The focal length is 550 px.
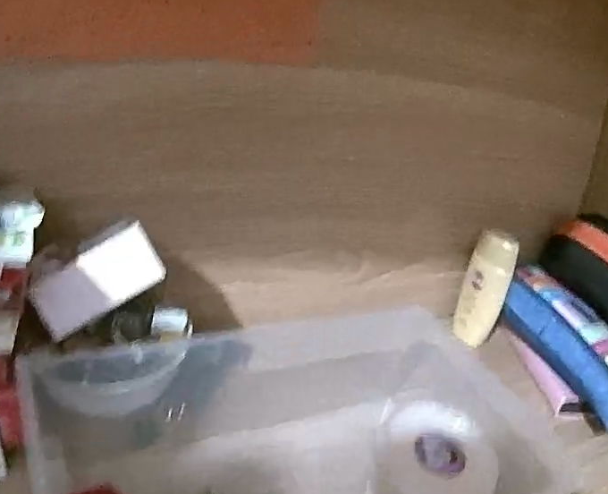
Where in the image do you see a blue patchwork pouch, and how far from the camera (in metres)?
(589, 366), 0.370 metres

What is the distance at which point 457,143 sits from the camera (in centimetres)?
42.6

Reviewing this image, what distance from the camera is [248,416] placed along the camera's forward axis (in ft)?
1.061

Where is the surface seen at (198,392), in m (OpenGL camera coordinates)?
(-0.060, -0.082, -0.299)

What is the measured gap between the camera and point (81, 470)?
27.0 cm

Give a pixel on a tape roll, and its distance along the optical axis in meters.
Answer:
[446,455], 0.246 meters

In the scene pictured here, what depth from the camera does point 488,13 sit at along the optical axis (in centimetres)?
38.6

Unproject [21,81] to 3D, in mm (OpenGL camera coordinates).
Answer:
(-156, 103, -280)

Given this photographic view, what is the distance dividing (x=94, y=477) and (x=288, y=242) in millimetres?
213

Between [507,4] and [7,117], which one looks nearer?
[7,117]

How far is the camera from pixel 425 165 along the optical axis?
1.386ft

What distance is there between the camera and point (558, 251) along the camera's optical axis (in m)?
0.466

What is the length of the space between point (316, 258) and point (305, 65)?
0.476 ft

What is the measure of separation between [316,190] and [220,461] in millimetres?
198

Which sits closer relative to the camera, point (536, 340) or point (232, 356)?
point (232, 356)

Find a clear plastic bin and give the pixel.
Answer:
(504,402)

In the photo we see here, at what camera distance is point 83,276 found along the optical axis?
27.3 cm

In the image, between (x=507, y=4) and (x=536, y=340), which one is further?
(x=536, y=340)

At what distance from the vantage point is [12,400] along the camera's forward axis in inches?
9.67

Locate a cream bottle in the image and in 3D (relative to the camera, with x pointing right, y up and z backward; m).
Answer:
[486, 290], at (0.153, -0.030, -0.439)

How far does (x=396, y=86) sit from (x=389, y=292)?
0.564 ft
